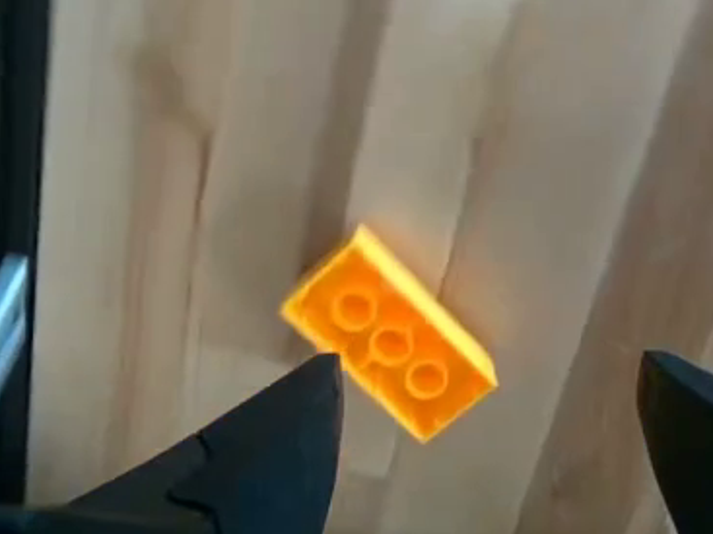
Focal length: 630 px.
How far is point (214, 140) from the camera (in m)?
0.192
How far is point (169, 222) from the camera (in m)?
0.199
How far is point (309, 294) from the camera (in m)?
0.188
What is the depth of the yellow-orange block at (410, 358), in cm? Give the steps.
True size ≈ 6.3 cm
Edges: (318, 266), (464, 411)
Apparent size = √((464 − 318)² + (411 − 266)²) = 206 px
Distance = focal length × true size ÷ apparent size = 630 × 6.3 ÷ 206 = 19.3 cm
